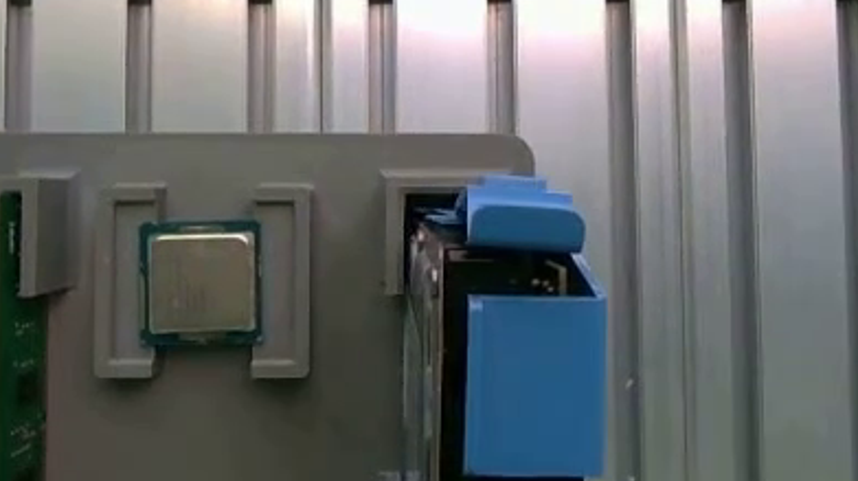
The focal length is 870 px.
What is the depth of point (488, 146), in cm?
27.9
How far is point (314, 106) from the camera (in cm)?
28.3
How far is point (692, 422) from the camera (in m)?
0.283
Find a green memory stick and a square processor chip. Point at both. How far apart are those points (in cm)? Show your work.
Green memory stick: at (7, 422), depth ≈ 24.8 cm
Square processor chip: at (198, 282), depth ≈ 26.0 cm
Gap across the image ≈ 6.5 cm
Depth gap = 26.0 − 24.8 = 1.2 cm
Total distance = √(gap across the image² + depth gap²) = √(6.5² + 1.2²) = 6.6 cm
